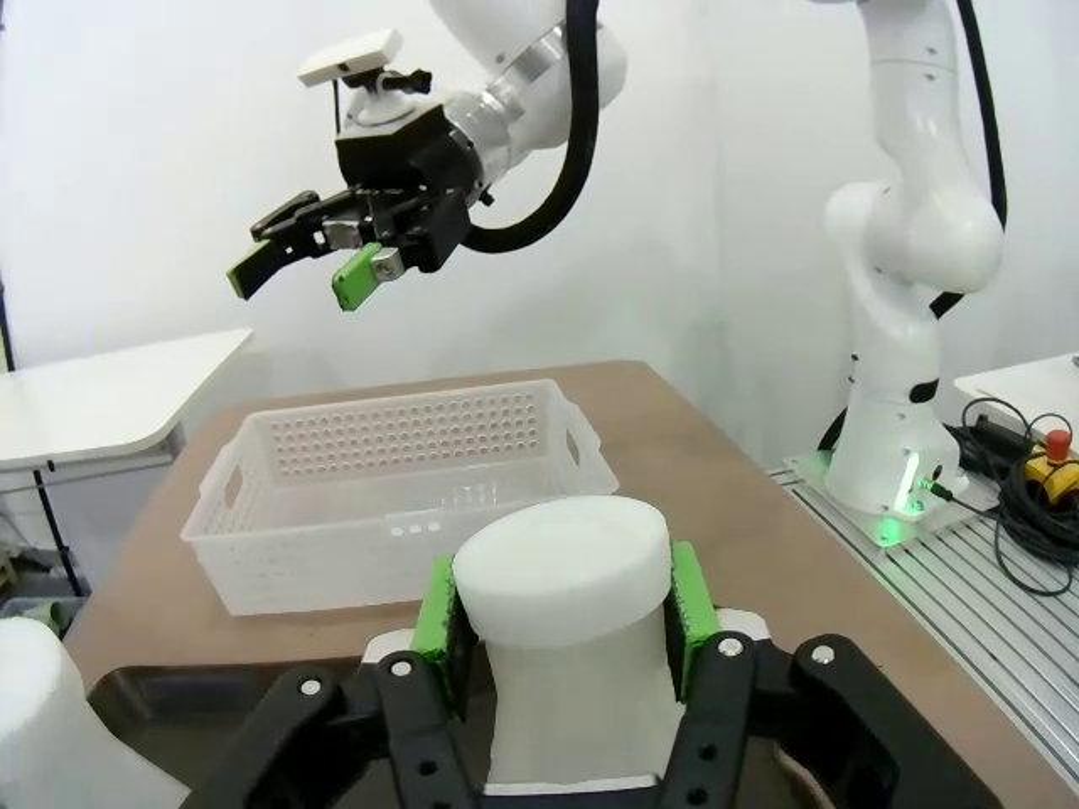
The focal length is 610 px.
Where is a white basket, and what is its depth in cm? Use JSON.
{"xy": [331, 504], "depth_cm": 50.5}
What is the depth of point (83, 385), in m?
0.82
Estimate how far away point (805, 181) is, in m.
1.53
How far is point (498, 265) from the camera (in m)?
1.50
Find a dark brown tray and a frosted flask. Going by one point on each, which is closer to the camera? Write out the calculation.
Dark brown tray: pixel (174, 715), depth ≈ 27.5 cm
Frosted flask: pixel (563, 582), depth ≈ 12.2 cm
Compare the depths: 12.2 < 27.5
Answer: frosted flask
